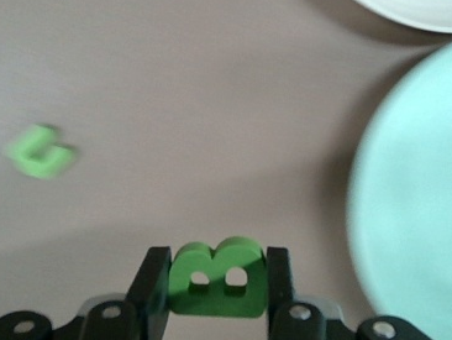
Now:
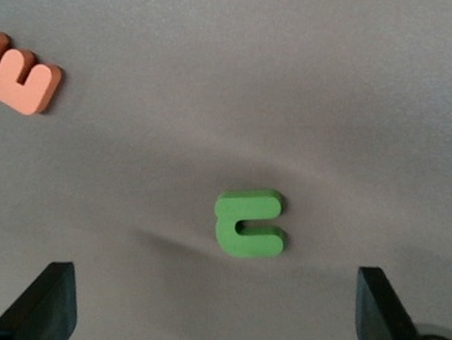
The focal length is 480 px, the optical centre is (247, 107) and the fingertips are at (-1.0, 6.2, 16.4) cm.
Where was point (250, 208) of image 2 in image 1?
[33, 141]
